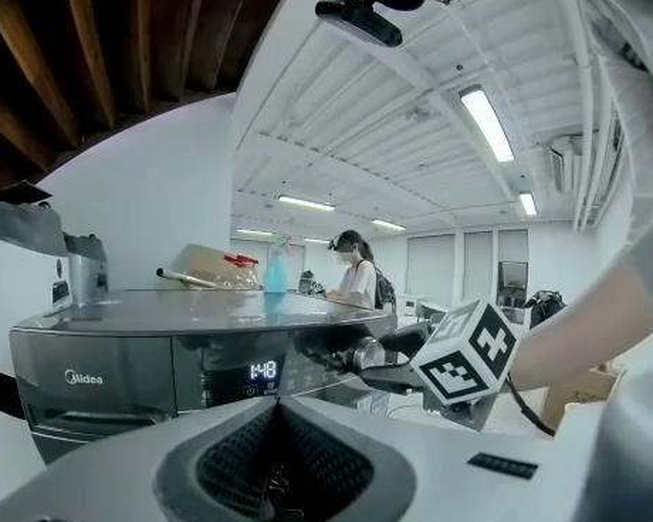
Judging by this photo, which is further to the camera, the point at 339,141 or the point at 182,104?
the point at 339,141

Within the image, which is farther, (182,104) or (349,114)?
(349,114)

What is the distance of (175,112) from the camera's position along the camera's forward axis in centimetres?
127.7

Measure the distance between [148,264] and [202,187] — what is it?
74.8cm

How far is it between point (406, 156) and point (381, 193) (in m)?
1.093

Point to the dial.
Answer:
(369, 351)

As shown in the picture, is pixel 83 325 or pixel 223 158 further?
pixel 223 158

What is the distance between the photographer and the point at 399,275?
5.502 m

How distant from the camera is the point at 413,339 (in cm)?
30.7

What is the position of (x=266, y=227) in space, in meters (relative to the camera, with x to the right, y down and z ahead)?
(-1.621, -0.944, 5.728)

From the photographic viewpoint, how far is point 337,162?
3.116 metres

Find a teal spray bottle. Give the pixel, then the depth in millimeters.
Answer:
(276,270), 704 millimeters

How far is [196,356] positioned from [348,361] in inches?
8.63

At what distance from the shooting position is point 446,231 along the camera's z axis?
5143 mm

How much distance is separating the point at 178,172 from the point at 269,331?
1.725 metres

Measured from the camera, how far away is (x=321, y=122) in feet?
7.381

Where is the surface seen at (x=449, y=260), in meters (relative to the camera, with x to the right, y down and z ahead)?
(2.950, -0.072, 5.057)

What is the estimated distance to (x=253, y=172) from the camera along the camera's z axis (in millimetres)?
3324

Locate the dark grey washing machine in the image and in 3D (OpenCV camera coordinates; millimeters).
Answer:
(110, 353), at (-209, 87, 130)

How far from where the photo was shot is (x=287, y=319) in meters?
0.286
